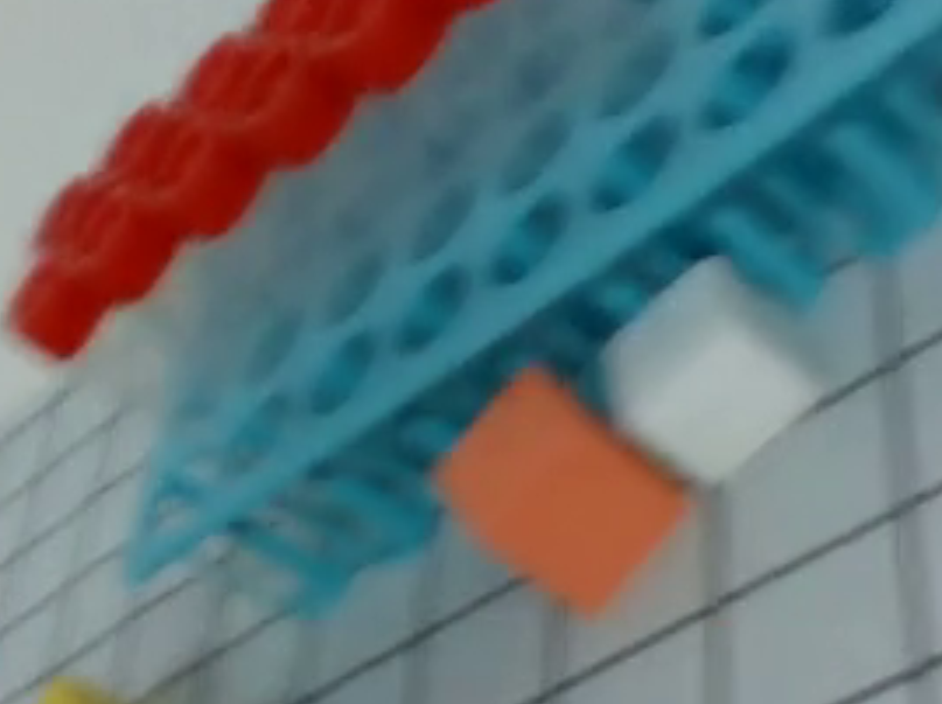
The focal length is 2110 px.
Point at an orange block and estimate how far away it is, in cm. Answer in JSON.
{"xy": [562, 502], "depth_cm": 42.2}
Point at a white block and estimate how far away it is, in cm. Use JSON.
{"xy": [712, 380], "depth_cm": 40.9}
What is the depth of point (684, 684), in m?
0.399
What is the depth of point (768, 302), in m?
0.424
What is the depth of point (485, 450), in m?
0.433
